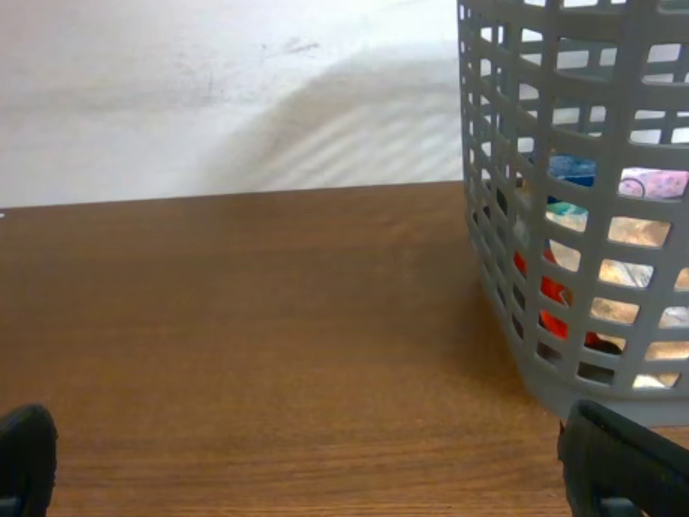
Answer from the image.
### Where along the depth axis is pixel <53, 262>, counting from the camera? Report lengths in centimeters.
Roughly 50.3 cm.

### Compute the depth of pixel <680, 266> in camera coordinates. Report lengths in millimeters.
About 219 mm.

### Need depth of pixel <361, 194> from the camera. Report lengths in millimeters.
It's roughly 609 mm from the lens.

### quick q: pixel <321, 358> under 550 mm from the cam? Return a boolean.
True

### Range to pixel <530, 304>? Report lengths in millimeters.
Looks like 286 mm.

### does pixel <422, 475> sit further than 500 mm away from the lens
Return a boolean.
False

